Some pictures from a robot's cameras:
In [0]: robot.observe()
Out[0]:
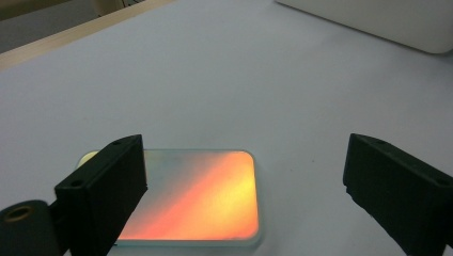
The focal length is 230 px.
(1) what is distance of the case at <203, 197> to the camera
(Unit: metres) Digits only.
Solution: 0.174
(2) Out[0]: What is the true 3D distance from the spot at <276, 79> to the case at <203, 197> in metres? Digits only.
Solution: 0.162
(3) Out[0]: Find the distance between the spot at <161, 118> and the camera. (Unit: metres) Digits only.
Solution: 0.228
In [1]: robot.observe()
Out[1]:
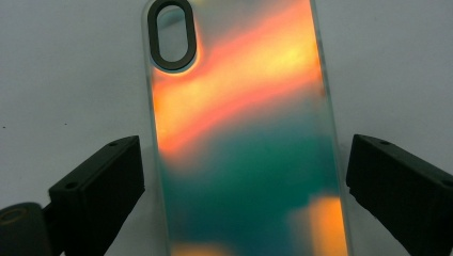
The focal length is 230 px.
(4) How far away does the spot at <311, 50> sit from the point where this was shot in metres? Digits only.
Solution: 0.105
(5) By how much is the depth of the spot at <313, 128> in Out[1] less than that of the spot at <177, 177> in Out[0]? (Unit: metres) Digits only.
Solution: 0.083
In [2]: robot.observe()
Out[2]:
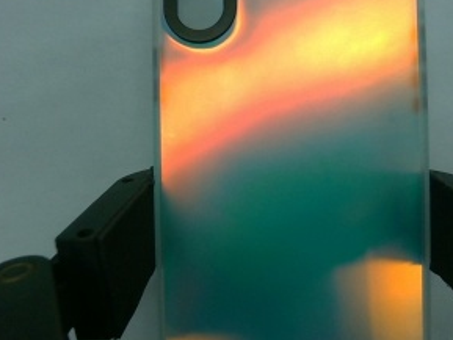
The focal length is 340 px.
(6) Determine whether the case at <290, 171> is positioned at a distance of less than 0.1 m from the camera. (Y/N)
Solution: Y
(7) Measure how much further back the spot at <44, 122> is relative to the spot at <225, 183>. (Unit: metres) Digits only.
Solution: 0.029
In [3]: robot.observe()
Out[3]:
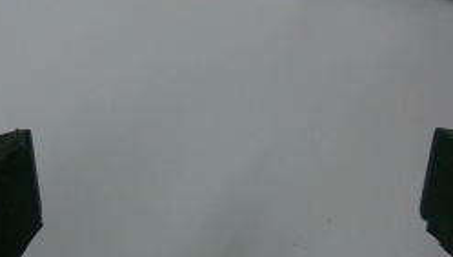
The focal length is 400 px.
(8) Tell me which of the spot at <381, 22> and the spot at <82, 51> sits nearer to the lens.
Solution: spot at <82, 51>
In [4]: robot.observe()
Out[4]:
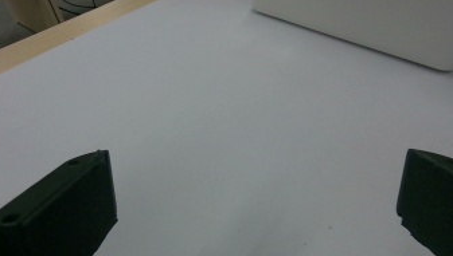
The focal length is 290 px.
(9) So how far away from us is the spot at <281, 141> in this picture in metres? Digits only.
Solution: 0.246
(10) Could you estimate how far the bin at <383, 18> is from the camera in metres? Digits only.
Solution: 0.305
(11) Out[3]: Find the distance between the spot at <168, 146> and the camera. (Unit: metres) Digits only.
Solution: 0.219
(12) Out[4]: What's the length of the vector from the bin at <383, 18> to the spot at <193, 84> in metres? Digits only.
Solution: 0.212
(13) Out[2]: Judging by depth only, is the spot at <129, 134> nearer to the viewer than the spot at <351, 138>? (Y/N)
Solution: N
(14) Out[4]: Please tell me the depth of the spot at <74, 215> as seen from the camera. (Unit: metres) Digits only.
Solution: 0.069
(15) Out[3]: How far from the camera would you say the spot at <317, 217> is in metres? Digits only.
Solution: 0.199
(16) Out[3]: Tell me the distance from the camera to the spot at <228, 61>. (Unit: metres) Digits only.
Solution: 0.267
